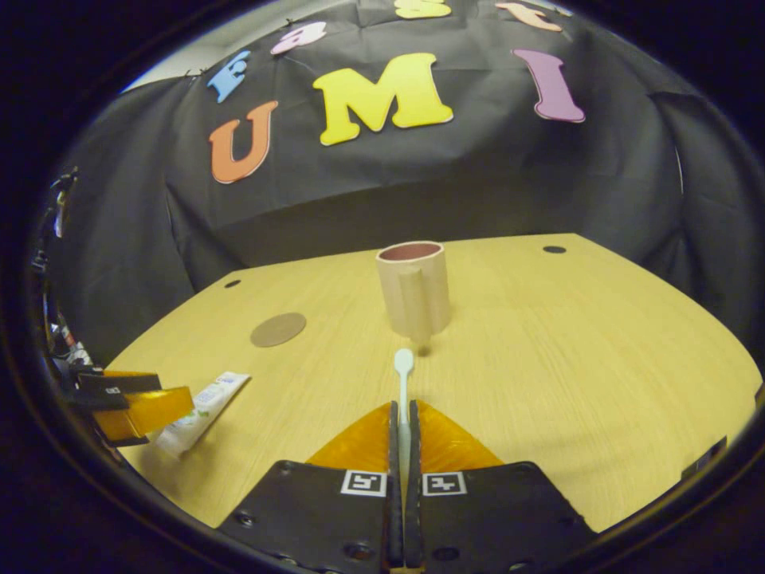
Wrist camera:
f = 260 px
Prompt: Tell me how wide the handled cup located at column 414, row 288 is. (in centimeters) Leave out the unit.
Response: 7

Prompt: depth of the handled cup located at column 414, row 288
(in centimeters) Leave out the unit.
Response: 24

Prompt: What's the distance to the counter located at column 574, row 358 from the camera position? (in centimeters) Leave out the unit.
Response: 21

